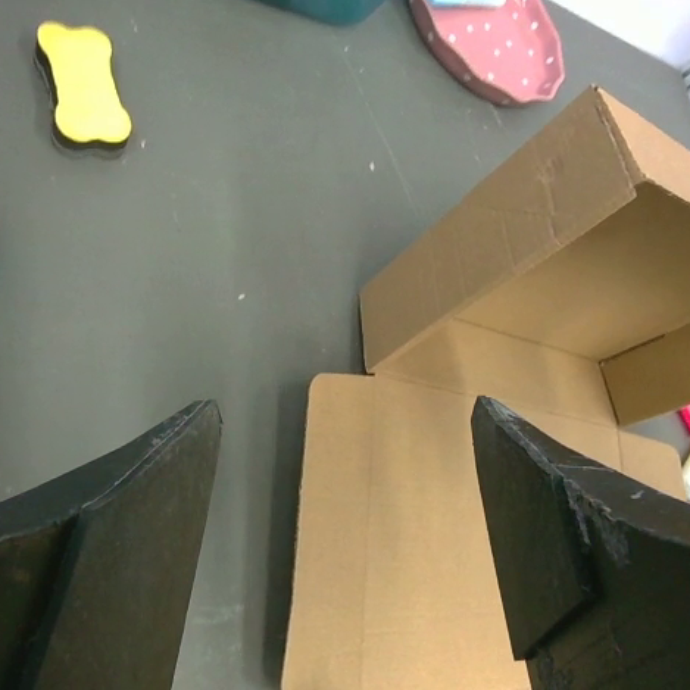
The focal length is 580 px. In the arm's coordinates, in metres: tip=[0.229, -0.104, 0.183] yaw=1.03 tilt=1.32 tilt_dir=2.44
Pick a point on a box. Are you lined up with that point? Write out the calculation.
Box: at (595, 292)
Going straight down, the gripper lands at: (169, 491)
Offset right in the image ~ 0.244 m
Offset up in the image ~ 0.138 m
Image right, in the arm's axes = (cos(yaw), sin(yaw)) = (cos(1.03), sin(1.03)) = (0.515, 0.857)
Image up, in the arm's axes = (-sin(yaw), cos(yaw)) = (-0.857, 0.515)
Move = offset right * image right + offset up * image up = 0.244 * (0.515, 0.857) + 0.138 * (-0.857, 0.515) = (0.007, 0.280) m
Goal = tip + move = (0.229, -0.104) + (0.007, 0.280) = (0.236, 0.176) m
Distance to move = sqrt(0.007**2 + 0.280**2) = 0.280 m
Lined up (within 0.02 m)? 0.280 >= 0.02, so no
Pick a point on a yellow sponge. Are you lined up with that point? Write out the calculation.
Yellow sponge: at (72, 56)
Going straight down, the gripper lands at: (169, 491)
Offset right in the image ~ -0.087 m
Offset up in the image ~ 0.219 m
Image right, in the arm's axes = (cos(yaw), sin(yaw)) = (cos(1.03), sin(1.03)) = (0.515, 0.857)
Image up, in the arm's axes = (-sin(yaw), cos(yaw)) = (-0.857, 0.515)
Move = offset right * image right + offset up * image up = -0.087 * (0.515, 0.857) + 0.219 * (-0.857, 0.515) = (-0.232, 0.038) m
Goal = tip + move = (0.229, -0.104) + (-0.232, 0.038) = (-0.003, -0.066) m
Distance to move = sqrt((-0.232)**2 + 0.038**2) = 0.235 m
Lined up (within 0.02 m)? 0.235 >= 0.02, so no
